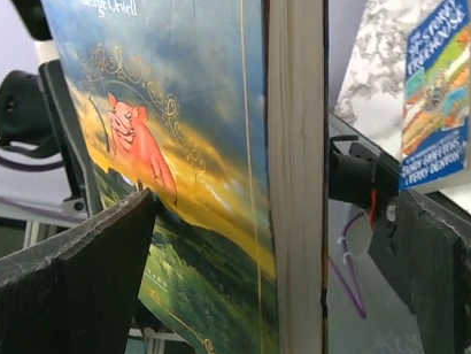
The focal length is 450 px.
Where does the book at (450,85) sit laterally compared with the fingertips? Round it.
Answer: Right by 16 centimetres.
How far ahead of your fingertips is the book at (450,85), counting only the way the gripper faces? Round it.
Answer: 24 centimetres.
